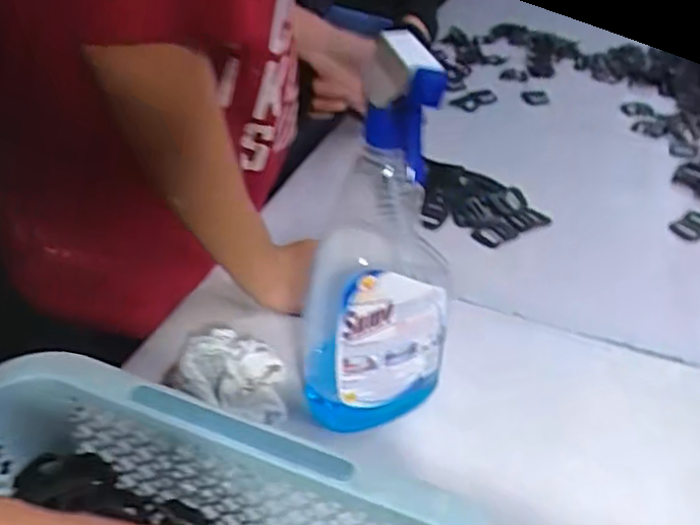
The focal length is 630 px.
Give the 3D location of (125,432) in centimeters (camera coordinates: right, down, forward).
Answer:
(-12.4, 9.4, 34.8)

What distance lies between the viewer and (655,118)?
84.0 cm

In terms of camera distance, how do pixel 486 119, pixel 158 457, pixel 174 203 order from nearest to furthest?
1. pixel 158 457
2. pixel 174 203
3. pixel 486 119

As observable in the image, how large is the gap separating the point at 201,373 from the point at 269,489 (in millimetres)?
165

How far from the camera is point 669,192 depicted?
0.703 m

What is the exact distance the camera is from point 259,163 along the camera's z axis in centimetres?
60.3

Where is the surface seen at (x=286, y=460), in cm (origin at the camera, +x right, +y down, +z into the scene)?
(-3.1, 9.7, 30.9)

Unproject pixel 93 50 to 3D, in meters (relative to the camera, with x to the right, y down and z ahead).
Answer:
(-0.164, -0.135, 0.403)

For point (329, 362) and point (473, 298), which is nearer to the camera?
point (329, 362)

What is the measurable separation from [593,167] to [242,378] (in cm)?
53.5

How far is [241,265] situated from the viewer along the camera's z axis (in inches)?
18.93

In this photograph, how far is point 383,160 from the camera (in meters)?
0.348

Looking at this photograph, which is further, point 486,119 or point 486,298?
point 486,119

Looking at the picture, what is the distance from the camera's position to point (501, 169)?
781 mm

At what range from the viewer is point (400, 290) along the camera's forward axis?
0.396 m

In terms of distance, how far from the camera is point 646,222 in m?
0.658

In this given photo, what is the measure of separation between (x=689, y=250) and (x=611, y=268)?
0.312 ft

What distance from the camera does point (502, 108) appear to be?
87.6 cm

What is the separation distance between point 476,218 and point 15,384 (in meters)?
0.459

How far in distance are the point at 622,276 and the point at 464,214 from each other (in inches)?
6.42

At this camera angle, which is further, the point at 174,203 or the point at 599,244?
the point at 599,244

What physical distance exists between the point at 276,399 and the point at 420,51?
26.4cm

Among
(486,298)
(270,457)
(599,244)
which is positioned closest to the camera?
(270,457)
